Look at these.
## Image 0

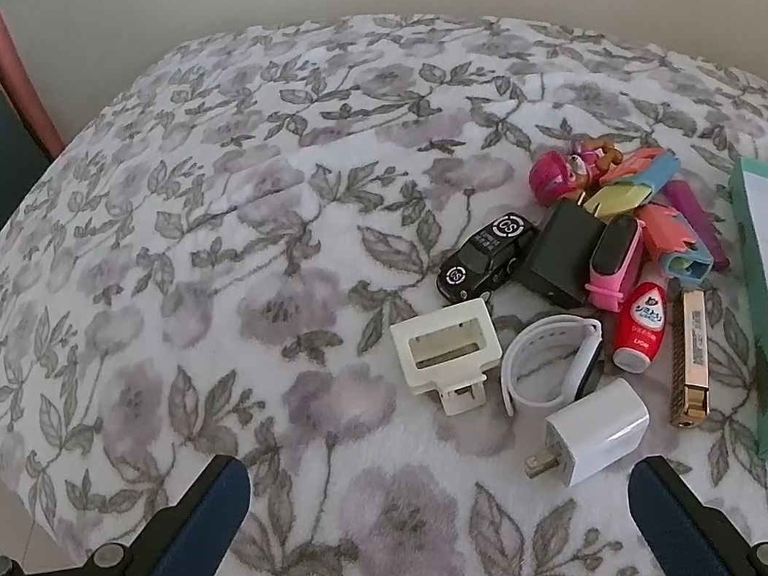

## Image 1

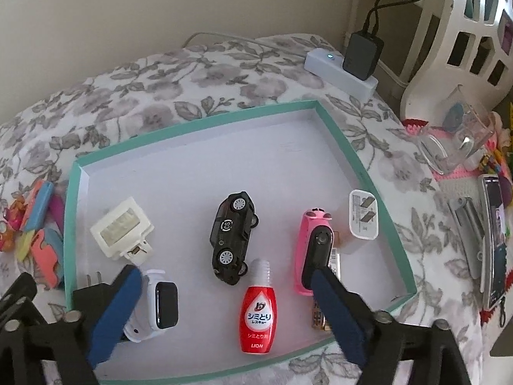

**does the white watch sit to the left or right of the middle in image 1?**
Left.

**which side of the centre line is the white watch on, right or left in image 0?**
Right.

